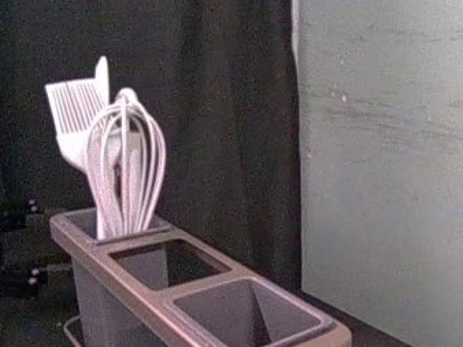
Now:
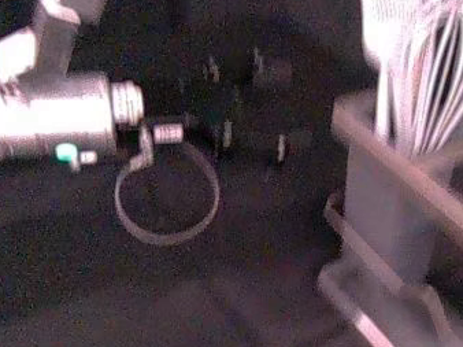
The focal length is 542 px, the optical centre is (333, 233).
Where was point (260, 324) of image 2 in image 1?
out of view
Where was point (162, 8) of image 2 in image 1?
[0, 192]
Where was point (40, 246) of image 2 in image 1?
out of view
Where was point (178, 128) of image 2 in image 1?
out of view
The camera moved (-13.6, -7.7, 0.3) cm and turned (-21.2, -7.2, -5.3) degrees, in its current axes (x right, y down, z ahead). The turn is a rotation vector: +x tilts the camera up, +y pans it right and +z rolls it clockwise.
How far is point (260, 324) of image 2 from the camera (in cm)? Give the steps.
Same point in image 1: out of view, so can't triangulate
Depth ≈ 41.7 cm
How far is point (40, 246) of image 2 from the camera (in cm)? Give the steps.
Same point in image 1: out of view, so can't triangulate
Depth ≈ 46.2 cm
